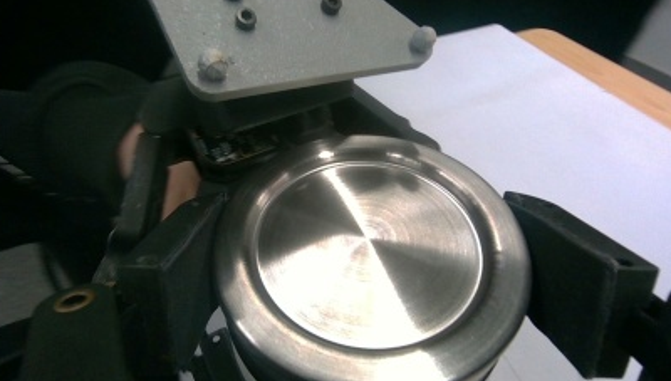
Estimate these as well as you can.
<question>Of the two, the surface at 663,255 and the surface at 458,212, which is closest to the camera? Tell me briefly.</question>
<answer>Should be the surface at 458,212.</answer>
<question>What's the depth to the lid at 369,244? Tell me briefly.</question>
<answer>7.4 centimeters or so.</answer>
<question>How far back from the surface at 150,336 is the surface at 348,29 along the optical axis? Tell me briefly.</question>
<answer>2.4 centimeters more distance.</answer>
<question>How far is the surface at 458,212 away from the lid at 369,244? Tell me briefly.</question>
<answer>About 2.1 centimeters apart.</answer>
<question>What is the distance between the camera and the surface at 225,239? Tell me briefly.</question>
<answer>7.5 centimeters from the camera.</answer>
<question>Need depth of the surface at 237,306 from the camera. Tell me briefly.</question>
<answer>6.6 centimeters or so.</answer>
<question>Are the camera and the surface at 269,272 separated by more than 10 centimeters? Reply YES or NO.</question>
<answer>NO</answer>
